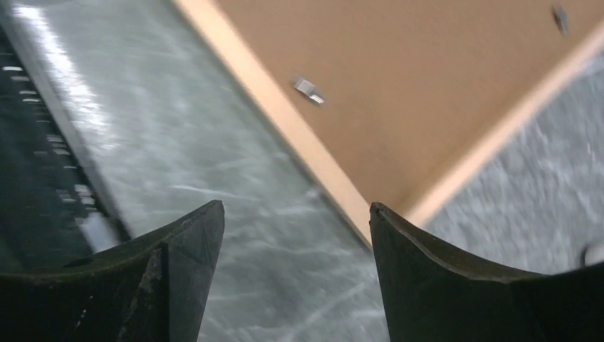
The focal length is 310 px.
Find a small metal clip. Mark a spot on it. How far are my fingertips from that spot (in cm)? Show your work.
Where the fingertips would meet: at (295, 208), depth ≈ 14.9 cm
Small metal clip: at (305, 87), depth ≈ 18.2 cm
Ahead = object depth - fingertip depth = 18.2 - 14.9 = 3.3 cm
Right of the fingertips ≈ 0.4 cm
Down from the fingertips ≈ -6.7 cm
Distance = √(ahead² + right² + down²) = √(3.3² + 0.4² + (-6.7)²) = 7.5 cm
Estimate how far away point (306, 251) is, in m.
0.209
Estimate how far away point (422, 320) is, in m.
0.079
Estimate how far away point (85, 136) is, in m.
0.163
